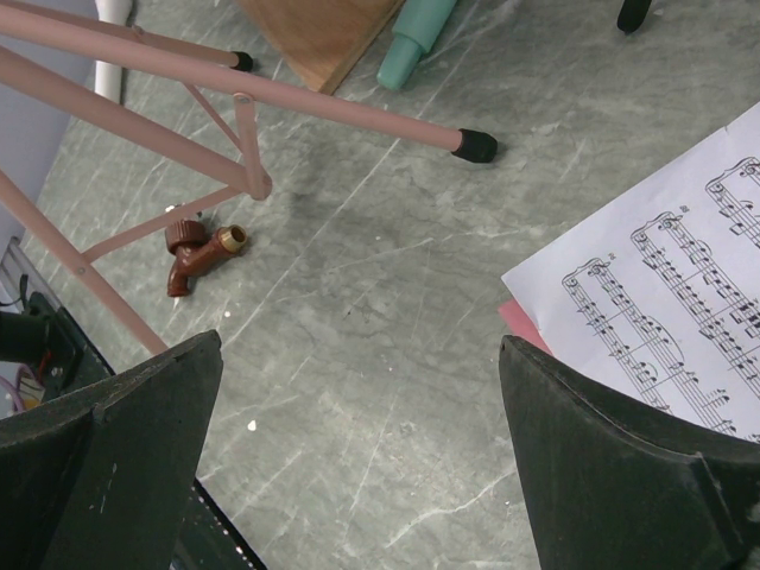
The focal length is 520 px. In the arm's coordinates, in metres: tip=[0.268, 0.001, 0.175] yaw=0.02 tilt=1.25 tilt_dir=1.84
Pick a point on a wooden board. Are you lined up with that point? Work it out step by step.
Wooden board: at (323, 32)
Spot straight below the gripper: (552, 390)
Gap right in the picture ≈ -0.166 m
Gap up in the picture ≈ 0.318 m
Picture right, in the arm's axes = (cos(yaw), sin(yaw)) = (cos(0.02), sin(0.02)) = (1.000, 0.020)
Picture up, in the arm's axes = (-sin(yaw), cos(yaw)) = (-0.020, 1.000)
Move = gap right × picture right + gap up × picture up = -0.166 × (1.000, 0.020) + 0.318 × (-0.020, 1.000) = (-0.172, 0.315) m
New position = tip + move = (0.268, 0.001) + (-0.172, 0.315) = (0.096, 0.316) m
Distance to move = √((-0.172)² + 0.315²) = 0.359 m
Lined up (within 0.02 m)? 0.359 ≥ 0.02, so no
